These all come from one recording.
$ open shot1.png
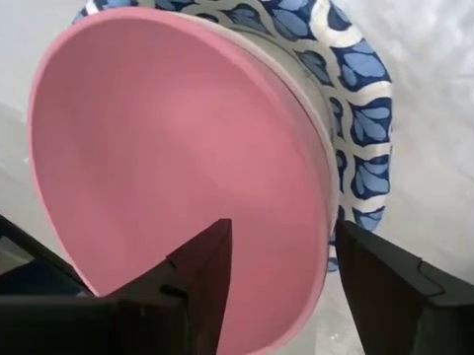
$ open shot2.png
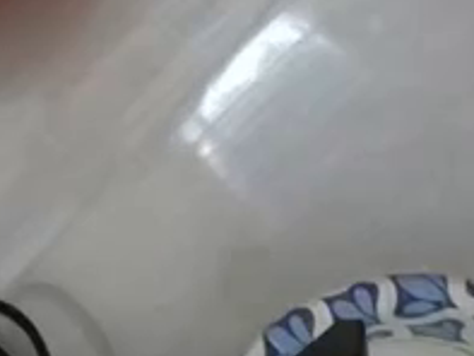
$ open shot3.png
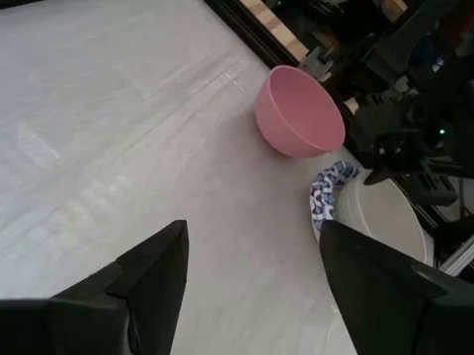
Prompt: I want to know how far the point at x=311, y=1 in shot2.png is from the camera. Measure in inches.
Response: approx. 12.9 inches

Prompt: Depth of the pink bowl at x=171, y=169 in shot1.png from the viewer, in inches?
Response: approx. 7.1 inches

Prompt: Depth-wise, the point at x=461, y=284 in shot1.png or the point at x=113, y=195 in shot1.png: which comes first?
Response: the point at x=461, y=284 in shot1.png

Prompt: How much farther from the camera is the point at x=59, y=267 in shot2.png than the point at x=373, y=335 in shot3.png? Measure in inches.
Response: 9.8 inches

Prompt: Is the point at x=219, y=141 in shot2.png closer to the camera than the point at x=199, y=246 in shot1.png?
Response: no

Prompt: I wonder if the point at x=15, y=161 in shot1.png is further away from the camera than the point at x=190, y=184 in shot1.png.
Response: yes

